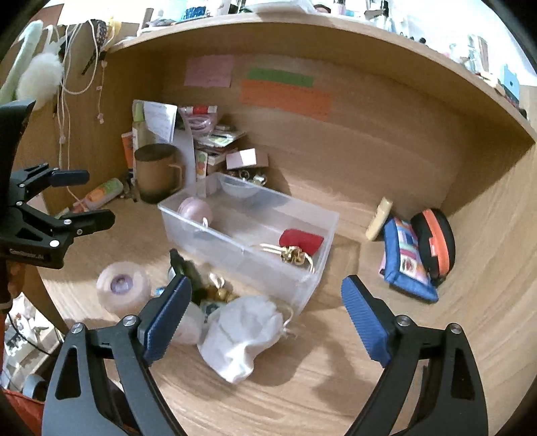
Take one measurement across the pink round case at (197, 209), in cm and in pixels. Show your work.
Actual size ≈ 6.0 cm
Edges: (180, 203), (213, 216)
Size in pixels = sqrt((213 - 180)^2 + (216 - 203)^2) = 35 px
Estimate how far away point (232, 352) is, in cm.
15.7
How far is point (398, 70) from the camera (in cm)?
21.8
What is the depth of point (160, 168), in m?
0.372
